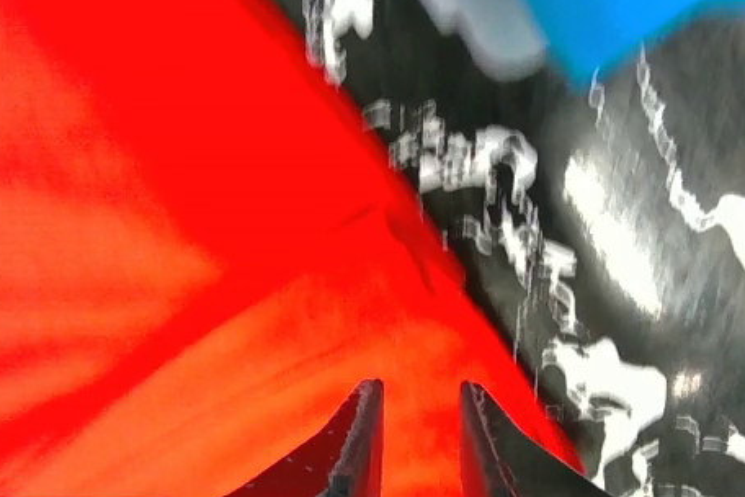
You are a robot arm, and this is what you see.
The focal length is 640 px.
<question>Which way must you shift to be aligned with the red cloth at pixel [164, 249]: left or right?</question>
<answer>Left.</answer>
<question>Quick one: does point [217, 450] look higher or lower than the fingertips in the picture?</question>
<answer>Lower.</answer>
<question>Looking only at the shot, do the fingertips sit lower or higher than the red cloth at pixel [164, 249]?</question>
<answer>Lower.</answer>
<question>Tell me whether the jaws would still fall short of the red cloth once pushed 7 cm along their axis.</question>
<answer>No.</answer>
